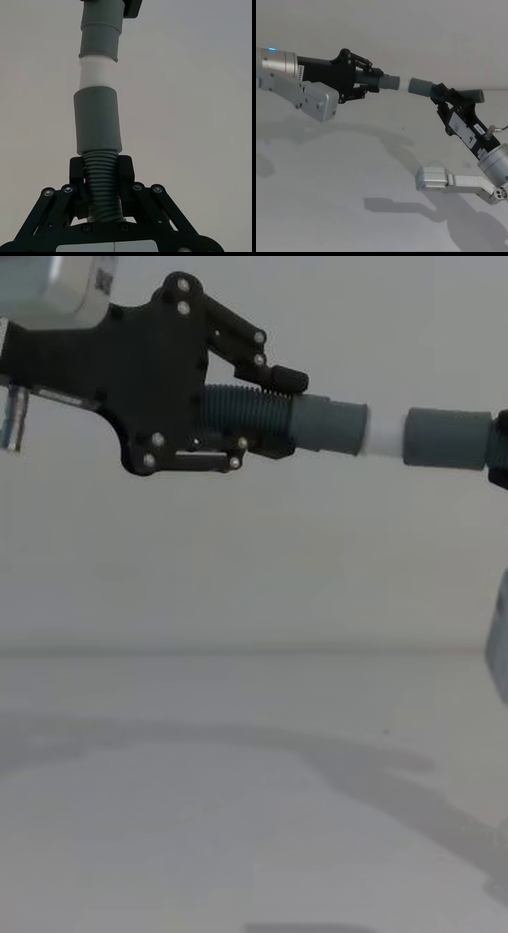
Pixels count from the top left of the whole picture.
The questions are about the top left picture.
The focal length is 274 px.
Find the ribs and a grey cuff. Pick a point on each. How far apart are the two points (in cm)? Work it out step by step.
Ribs: pixel (101, 189), depth ≈ 15.8 cm
Grey cuff: pixel (97, 118), depth ≈ 16.5 cm
Gap across the image ≈ 4.2 cm
Depth gap = 16.5 − 15.8 = 0.7 cm
Total distance = √(gap across the image² + depth gap²) = √(4.2² + 0.7²) = 4.3 cm
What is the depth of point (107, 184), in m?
0.159
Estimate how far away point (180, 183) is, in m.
0.486
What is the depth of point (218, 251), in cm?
10.5
